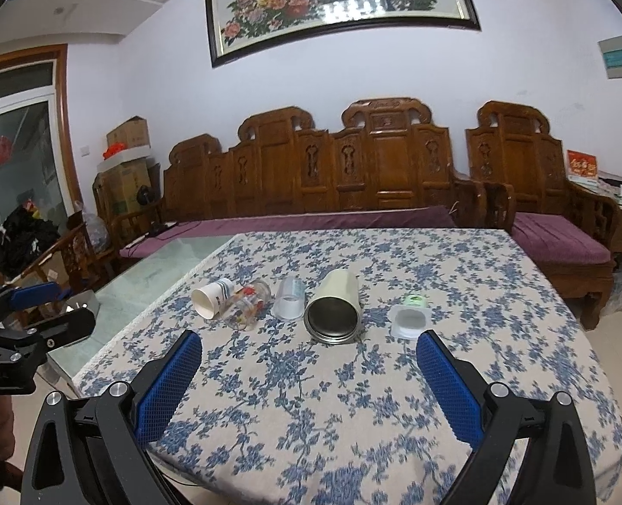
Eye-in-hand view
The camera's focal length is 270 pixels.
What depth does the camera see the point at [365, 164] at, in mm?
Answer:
Approx. 1437 mm
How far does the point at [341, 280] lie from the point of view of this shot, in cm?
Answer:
Approx. 45.6 cm
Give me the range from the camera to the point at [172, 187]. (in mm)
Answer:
Approx. 1913 mm
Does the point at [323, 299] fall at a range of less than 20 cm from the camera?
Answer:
Nope
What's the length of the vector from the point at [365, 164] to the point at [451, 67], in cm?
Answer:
Approx. 83.4 cm
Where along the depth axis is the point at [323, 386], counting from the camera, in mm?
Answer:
Approx. 342 mm
